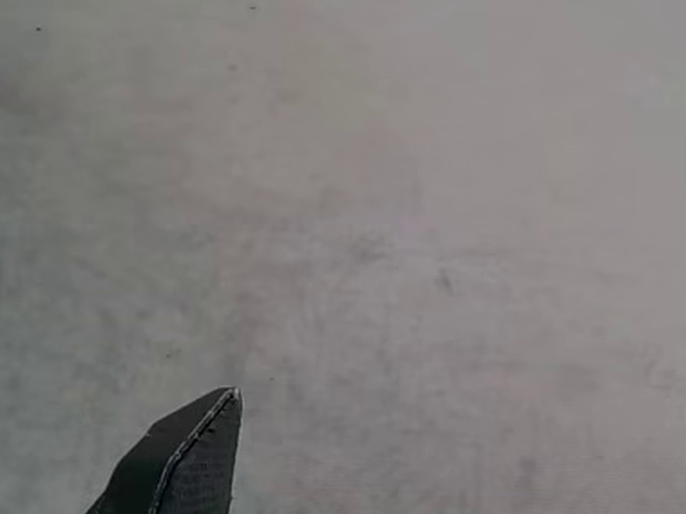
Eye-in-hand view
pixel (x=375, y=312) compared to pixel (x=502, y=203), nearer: pixel (x=375, y=312)
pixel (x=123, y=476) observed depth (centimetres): 7.9
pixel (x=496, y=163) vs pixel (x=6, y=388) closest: pixel (x=6, y=388)
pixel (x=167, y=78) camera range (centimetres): 23.5
